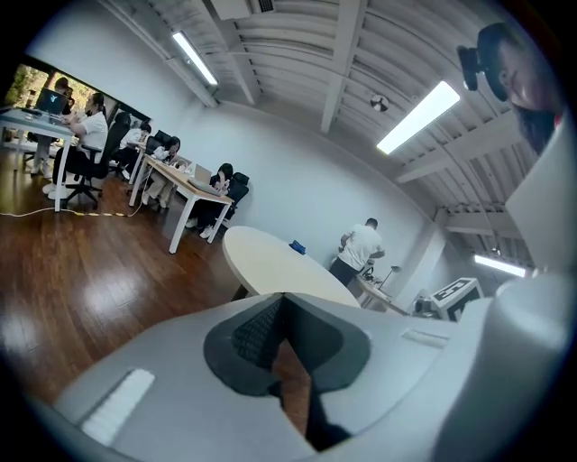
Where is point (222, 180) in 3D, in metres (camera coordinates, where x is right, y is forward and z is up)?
(-0.825, 1.623, 0.635)

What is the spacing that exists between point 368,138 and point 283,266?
8.224 ft

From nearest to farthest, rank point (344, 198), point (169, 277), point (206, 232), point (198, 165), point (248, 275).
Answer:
point (248, 275) → point (169, 277) → point (198, 165) → point (206, 232) → point (344, 198)

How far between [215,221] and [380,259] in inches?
110.83

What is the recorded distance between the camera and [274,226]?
7.662 ft

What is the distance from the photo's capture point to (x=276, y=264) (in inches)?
25.48

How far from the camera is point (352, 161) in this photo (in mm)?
2065

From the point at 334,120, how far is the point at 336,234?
1.985 metres

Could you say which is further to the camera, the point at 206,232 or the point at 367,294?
the point at 206,232

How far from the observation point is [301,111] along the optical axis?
6.667ft

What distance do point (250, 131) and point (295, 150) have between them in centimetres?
97.9

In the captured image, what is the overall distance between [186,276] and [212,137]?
2.729 metres

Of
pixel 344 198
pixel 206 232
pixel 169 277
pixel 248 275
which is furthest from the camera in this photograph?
pixel 344 198

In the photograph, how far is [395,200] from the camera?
2.019m

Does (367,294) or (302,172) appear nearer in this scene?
(367,294)

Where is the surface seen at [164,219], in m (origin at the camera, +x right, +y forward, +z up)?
(-1.680, 1.520, 0.138)

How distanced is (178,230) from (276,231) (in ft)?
4.964

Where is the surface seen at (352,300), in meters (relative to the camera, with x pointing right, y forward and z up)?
(0.426, 0.767, -0.453)

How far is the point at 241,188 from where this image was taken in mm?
2161

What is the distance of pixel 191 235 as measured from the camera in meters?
1.667

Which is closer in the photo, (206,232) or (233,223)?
(206,232)

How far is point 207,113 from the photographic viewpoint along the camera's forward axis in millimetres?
2281

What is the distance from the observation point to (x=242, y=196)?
2210 millimetres
